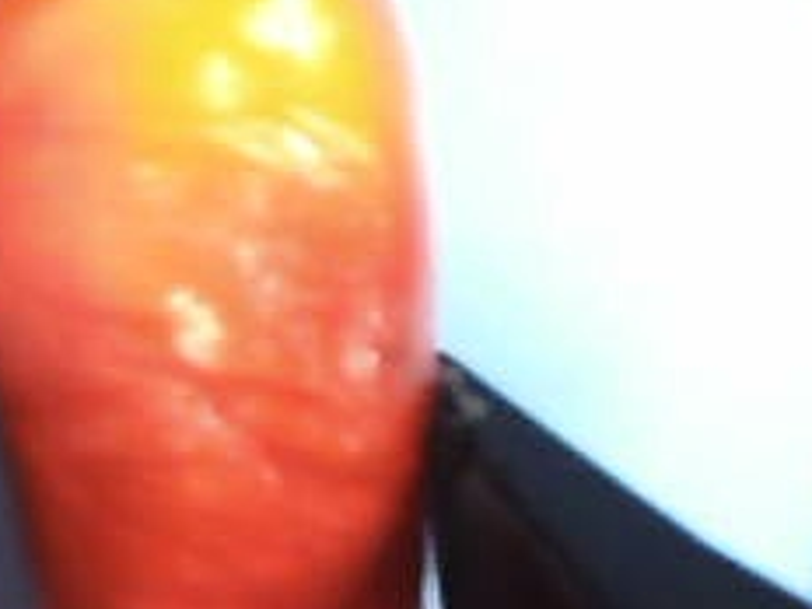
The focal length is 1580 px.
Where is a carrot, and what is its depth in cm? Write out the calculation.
Position in the image: (176, 173)
Endpoints: (10, 439), (427, 395)
Apparent span = sqrt((427 - 10)^2 + (439 - 395)^2) = 419 px
Real span: about 3.2 cm
Distance = focal length * real span / apparent span = 1580 * 3.2 / 419 = 12.1 cm
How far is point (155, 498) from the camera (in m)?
0.116
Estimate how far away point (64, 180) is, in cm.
11.7
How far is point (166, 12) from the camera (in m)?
0.118
